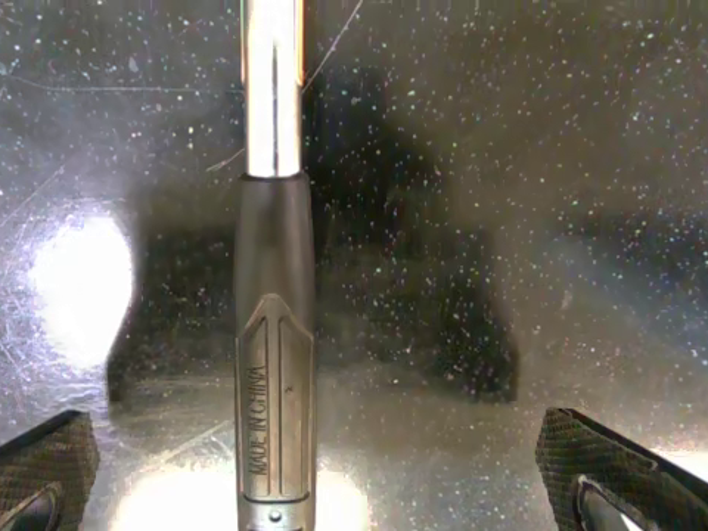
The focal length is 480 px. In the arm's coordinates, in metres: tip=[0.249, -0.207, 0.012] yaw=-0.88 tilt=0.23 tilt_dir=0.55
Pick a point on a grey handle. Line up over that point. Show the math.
Grey handle: at (276, 368)
Spot straight below the gripper: (318, 410)
Error right in the image ≈ -0.009 m
Error up in the image ≈ 0.011 m
Image right, in the arm's axes = (cos(yaw), sin(yaw)) = (cos(-0.88), sin(-0.88)) = (0.637, -0.771)
Image up, in the arm's axes = (-sin(yaw), cos(yaw)) = (0.771, 0.637)
Move = error right * image right + error up * image up = -0.009 * (0.637, -0.771) + 0.011 * (0.771, 0.637) = (0.003, 0.014) m
New position = tip + move = (0.249, -0.207) + (0.003, 0.014) = (0.252, -0.193) m
Distance to move = sqrt(0.003^2 + 0.014^2) = 0.014 m
Already lined up (within 0.02 m)? 0.014 < 0.02, so yes
